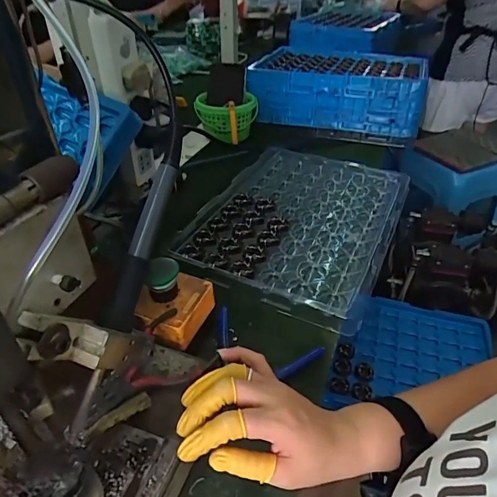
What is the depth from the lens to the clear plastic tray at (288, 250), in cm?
60.9
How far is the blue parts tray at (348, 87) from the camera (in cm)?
91.0
